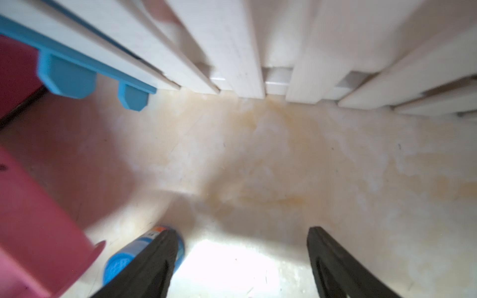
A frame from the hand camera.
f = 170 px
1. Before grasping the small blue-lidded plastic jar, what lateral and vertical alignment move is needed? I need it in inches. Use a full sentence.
In the wrist camera view, aligning the jaws with the small blue-lidded plastic jar takes a move of 2.7in left and 0.3in down.
